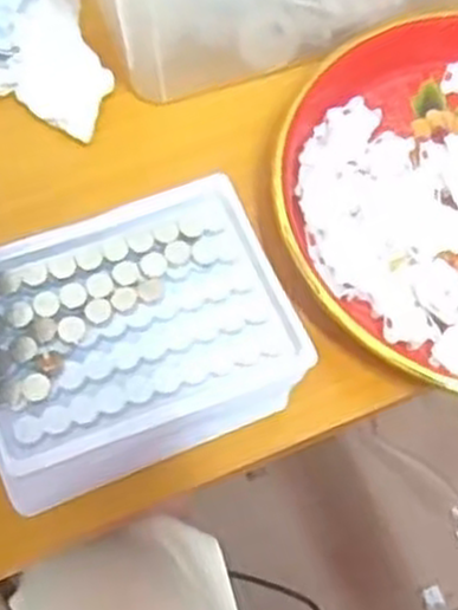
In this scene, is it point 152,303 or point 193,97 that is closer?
point 152,303

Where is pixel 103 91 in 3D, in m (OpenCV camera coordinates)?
(-0.067, -0.114, 0.495)

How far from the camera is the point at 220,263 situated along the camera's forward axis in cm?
39.2

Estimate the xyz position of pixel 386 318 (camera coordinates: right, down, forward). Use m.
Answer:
(0.074, 0.007, 0.441)

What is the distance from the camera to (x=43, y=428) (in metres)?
0.352

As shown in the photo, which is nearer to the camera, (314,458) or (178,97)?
(178,97)

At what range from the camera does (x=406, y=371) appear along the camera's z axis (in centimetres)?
41.4

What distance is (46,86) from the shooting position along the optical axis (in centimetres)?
49.0

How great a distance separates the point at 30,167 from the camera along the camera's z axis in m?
0.478

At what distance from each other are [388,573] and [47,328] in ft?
2.049

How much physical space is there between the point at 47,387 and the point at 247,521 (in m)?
0.569

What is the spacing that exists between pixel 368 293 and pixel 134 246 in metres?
0.125

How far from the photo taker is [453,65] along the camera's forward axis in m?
0.519

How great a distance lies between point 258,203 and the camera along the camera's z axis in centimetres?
47.7

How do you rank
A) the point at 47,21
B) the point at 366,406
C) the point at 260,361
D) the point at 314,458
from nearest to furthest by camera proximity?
the point at 260,361, the point at 366,406, the point at 47,21, the point at 314,458

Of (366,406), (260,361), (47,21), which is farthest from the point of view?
(47,21)

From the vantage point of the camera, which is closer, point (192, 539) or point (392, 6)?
point (192, 539)

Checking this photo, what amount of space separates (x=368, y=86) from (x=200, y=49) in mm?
92

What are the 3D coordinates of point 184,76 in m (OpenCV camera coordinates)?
(-0.025, -0.123, 0.502)

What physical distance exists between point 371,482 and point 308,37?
54.2cm

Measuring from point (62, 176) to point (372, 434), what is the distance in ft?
1.840

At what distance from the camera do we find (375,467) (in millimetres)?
938

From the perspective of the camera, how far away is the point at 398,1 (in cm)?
52.7
